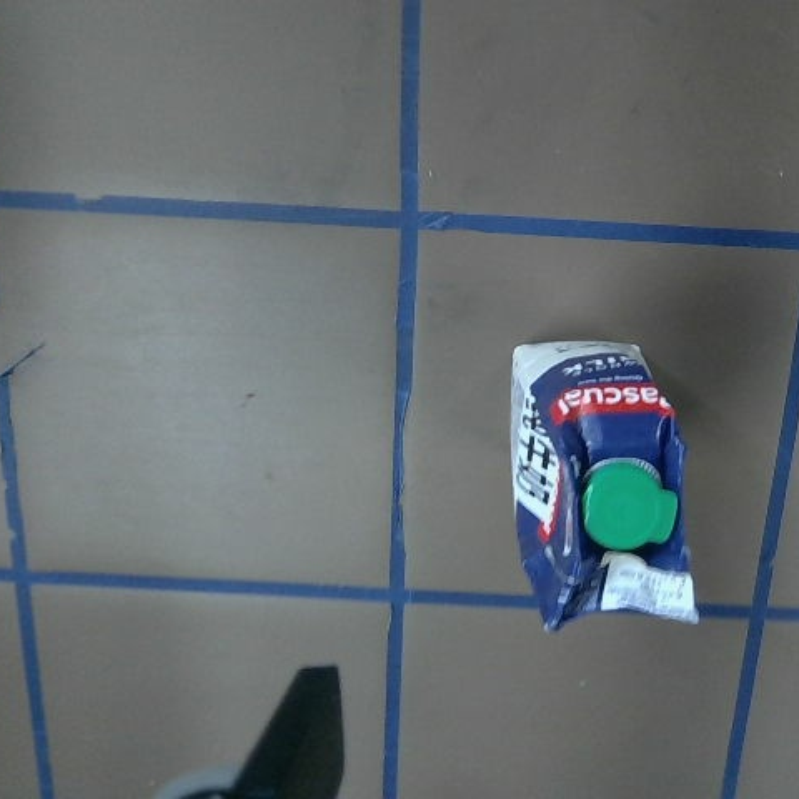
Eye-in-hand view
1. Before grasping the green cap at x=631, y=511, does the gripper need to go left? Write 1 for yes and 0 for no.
0
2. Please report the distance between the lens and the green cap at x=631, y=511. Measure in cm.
28.5 cm
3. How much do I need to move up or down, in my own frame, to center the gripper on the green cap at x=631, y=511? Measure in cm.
0.2 cm up
